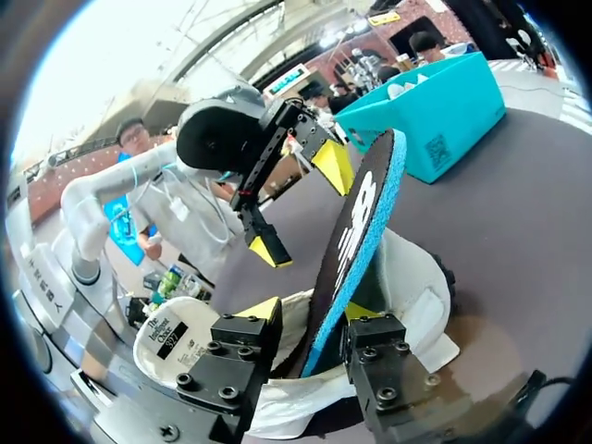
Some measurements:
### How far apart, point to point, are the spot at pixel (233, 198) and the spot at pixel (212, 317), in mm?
138 mm

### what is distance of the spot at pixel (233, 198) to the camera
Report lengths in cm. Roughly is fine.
21 cm

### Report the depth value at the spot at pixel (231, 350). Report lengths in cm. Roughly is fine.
6 cm

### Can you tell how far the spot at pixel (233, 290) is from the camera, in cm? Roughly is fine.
48 cm

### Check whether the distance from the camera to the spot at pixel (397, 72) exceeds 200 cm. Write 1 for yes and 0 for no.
1

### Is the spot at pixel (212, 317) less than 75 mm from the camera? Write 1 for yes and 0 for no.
0

